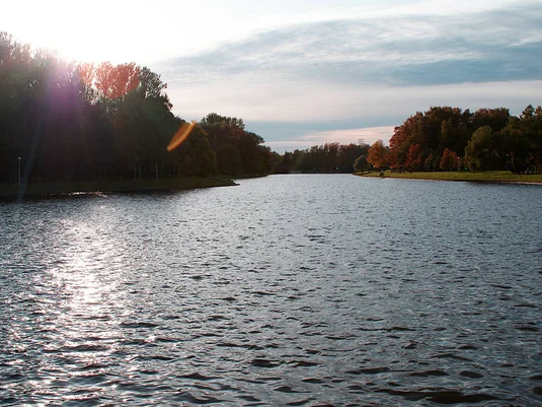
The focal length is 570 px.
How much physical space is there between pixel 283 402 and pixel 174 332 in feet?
15.6

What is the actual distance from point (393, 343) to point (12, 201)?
61878 millimetres

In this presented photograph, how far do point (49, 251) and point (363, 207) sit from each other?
115 ft

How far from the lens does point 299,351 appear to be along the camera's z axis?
12.2m

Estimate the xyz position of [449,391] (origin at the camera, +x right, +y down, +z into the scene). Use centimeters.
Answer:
(316, 332, 1014)

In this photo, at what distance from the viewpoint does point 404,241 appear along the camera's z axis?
30104mm

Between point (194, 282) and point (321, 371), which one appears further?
point (194, 282)

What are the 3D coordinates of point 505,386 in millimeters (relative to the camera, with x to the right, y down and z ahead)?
(4243, 3308, 10402)

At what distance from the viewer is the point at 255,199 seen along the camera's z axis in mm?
74287

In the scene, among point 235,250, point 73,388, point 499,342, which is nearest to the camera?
point 73,388

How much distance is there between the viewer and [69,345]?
12.6 metres

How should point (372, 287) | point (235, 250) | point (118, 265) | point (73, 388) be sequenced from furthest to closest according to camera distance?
point (235, 250)
point (118, 265)
point (372, 287)
point (73, 388)

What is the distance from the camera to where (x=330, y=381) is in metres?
10.6

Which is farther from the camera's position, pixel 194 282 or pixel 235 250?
pixel 235 250

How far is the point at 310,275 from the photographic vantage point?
67.7 ft

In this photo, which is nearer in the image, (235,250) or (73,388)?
(73,388)

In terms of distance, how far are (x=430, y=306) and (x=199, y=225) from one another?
2504 centimetres

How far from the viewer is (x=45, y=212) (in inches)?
1975

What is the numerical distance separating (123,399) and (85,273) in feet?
41.0

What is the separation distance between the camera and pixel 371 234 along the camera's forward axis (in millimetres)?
32938

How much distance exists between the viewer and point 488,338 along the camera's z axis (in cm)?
1318

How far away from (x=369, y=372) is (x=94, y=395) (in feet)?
16.8

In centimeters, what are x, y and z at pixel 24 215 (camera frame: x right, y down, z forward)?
(-2043, 101, 4678)
